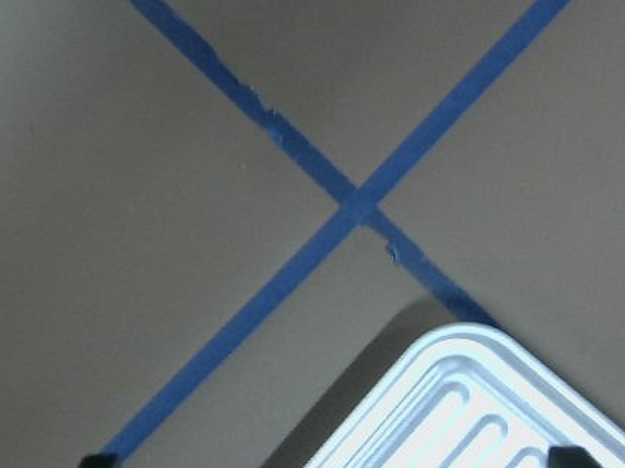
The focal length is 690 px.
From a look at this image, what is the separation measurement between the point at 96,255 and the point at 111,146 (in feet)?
0.145

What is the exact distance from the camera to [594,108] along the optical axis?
0.901 feet

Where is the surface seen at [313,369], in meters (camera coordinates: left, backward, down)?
(0.000, -0.279, 0.054)

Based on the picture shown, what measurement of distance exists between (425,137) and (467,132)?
17mm

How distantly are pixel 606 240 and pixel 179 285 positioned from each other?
6.66 inches

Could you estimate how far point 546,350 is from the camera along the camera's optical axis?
280 millimetres

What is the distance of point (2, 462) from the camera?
0.916 feet

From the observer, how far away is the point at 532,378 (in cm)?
27.4

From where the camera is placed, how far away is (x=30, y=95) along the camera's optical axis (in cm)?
27.1

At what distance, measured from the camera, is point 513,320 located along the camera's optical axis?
0.279 metres

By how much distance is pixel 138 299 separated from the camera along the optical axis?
0.276m

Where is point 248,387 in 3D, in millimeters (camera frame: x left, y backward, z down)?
(26, -279, 62)

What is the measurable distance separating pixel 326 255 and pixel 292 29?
0.091m

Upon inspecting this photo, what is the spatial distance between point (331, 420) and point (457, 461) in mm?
52

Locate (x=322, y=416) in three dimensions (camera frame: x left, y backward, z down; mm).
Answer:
(-4, -280, 73)

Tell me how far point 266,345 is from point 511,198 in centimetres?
11.3

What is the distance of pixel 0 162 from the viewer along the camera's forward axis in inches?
10.72

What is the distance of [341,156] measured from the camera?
0.900 feet
